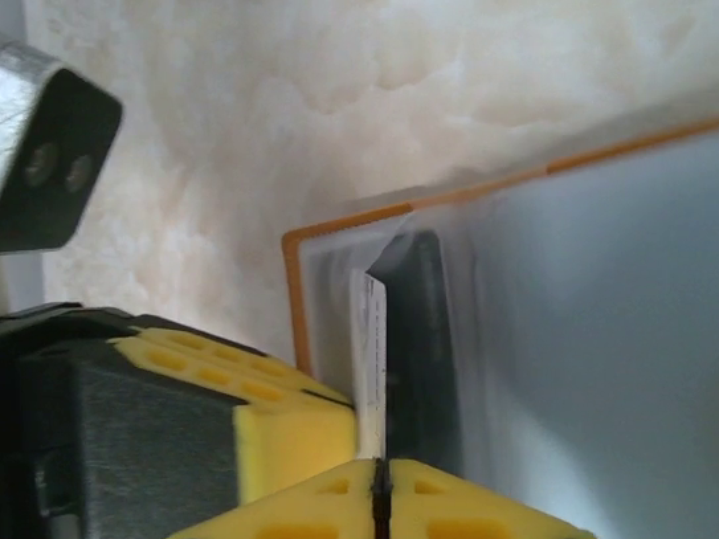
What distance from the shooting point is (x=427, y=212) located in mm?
135

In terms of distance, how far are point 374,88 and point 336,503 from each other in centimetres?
11.2

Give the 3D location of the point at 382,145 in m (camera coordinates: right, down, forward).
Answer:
(0.006, -0.034, 0.146)

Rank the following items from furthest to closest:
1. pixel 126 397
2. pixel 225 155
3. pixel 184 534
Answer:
pixel 225 155 > pixel 126 397 > pixel 184 534

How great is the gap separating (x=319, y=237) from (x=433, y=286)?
0.167ft

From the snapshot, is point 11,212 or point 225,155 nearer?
point 11,212

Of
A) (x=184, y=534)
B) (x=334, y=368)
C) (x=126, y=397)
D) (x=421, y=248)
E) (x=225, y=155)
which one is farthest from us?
(x=225, y=155)

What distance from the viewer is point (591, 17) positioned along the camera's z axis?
0.325ft

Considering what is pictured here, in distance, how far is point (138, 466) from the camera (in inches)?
4.33

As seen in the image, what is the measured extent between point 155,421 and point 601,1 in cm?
12.2

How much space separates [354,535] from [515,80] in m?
0.095

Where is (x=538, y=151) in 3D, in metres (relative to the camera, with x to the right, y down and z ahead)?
(0.038, -0.025, 0.110)

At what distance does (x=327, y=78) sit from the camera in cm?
16.2

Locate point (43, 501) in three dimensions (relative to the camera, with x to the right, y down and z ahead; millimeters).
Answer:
(-69, 50, 113)

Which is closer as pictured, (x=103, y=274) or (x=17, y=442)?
(x=17, y=442)

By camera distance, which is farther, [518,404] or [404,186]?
[404,186]

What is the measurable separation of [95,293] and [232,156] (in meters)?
0.231

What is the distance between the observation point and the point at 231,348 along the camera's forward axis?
0.497ft

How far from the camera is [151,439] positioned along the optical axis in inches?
4.32

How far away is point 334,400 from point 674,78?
107 millimetres

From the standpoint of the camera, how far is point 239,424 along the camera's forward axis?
111 mm

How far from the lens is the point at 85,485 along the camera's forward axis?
11.0cm

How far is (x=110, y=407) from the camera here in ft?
0.357
